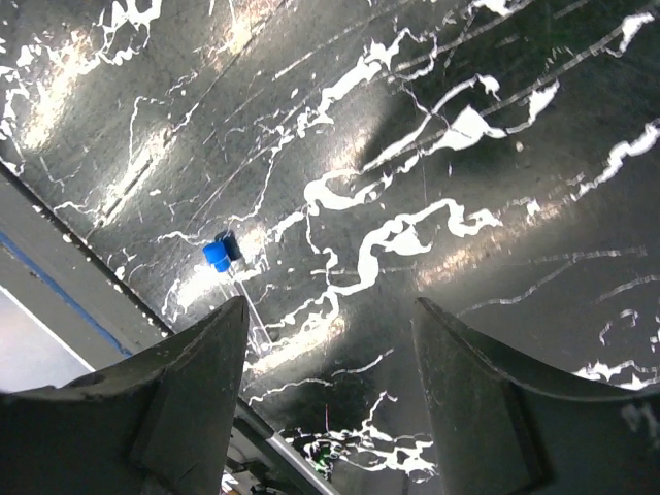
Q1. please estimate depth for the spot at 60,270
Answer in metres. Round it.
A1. 0.32

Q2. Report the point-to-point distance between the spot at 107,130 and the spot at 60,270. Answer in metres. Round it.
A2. 0.15

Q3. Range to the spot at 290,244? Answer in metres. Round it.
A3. 0.23

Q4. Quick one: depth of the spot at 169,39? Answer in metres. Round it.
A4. 0.19

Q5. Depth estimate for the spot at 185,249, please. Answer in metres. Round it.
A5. 0.26

